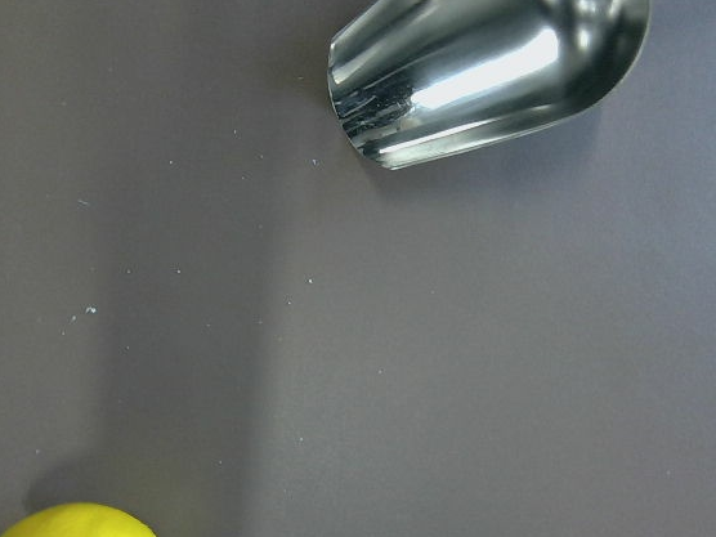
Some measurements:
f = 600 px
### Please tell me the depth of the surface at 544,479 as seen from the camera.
329 mm

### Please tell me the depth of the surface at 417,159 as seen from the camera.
299 mm

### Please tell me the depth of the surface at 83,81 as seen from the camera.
304 mm

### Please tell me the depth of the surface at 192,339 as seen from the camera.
321 mm

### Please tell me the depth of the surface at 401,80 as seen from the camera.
284 mm

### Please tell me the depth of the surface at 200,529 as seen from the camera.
335 mm

